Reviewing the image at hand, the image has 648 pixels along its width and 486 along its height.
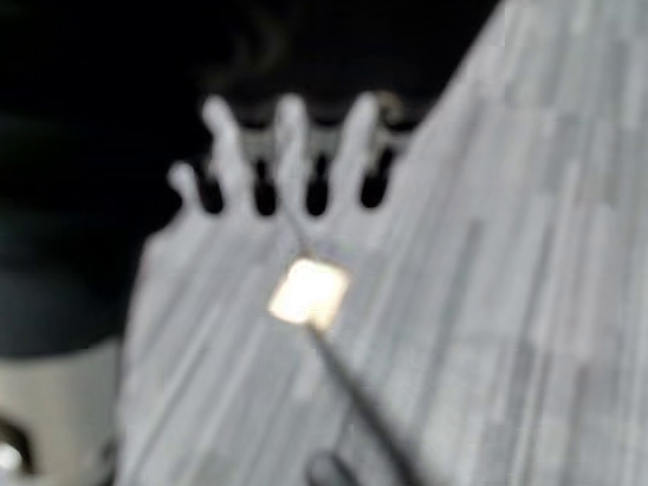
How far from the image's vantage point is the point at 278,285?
2.419 feet

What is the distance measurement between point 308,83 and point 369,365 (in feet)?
2.037

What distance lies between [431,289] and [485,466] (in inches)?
11.54

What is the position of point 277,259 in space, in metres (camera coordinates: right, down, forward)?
(-0.097, 0.035, 0.768)

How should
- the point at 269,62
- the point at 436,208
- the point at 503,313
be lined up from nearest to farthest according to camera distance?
the point at 269,62, the point at 503,313, the point at 436,208

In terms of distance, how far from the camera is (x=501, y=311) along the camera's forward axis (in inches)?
26.50

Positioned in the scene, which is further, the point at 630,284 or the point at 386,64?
the point at 630,284

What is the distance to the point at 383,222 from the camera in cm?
79.2

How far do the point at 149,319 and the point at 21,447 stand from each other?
2.200 ft

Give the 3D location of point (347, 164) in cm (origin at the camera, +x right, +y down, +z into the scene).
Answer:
(5.2, -17.9, 88.4)

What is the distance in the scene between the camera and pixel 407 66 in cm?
7.6

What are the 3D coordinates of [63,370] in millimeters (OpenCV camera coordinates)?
(-74, 36, 99)

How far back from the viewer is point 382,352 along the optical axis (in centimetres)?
64.8

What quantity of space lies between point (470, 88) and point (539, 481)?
856 millimetres

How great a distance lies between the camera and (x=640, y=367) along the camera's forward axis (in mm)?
616

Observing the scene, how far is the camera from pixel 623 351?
0.630 m

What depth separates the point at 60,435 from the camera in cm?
10.8

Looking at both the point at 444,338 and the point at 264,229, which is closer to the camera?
the point at 444,338

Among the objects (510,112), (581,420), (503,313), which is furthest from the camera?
(510,112)

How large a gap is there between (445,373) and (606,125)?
0.687m

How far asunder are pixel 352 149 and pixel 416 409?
22.98 inches

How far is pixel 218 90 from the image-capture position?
0.236ft
